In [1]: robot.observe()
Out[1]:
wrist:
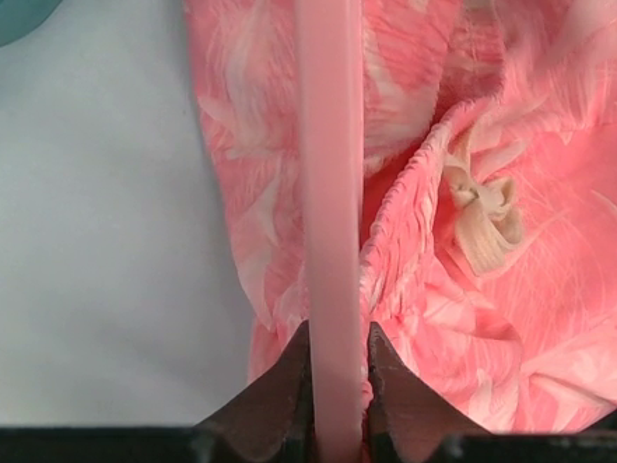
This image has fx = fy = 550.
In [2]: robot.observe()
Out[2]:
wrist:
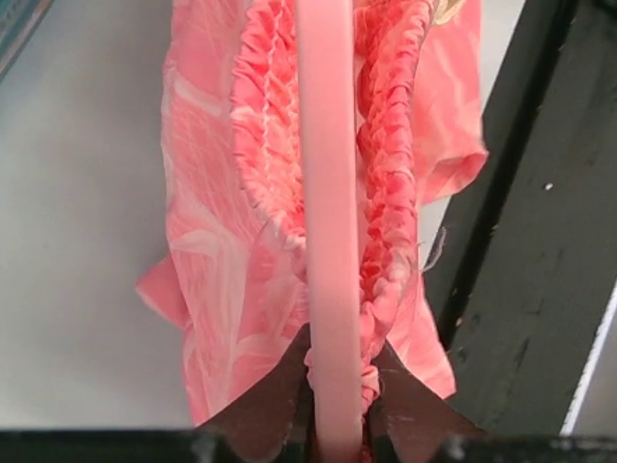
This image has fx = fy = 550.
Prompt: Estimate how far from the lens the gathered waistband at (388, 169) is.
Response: 0.103 meters.

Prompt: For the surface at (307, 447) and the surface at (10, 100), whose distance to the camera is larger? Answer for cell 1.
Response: The surface at (10, 100).

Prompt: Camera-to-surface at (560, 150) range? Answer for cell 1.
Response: 0.247 meters.

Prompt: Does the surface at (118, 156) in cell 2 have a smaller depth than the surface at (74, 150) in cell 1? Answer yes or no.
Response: No.

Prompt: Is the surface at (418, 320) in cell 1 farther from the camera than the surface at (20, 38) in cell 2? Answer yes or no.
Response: No.

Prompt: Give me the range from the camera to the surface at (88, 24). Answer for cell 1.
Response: 0.268 meters.

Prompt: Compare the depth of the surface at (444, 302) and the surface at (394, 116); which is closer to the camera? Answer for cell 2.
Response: The surface at (394, 116).

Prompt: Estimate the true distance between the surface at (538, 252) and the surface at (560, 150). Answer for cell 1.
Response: 0.048 meters.

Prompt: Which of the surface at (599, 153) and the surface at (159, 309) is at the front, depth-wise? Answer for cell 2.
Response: The surface at (159, 309).

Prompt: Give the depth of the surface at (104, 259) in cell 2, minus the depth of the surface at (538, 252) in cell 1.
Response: 0.118 meters.

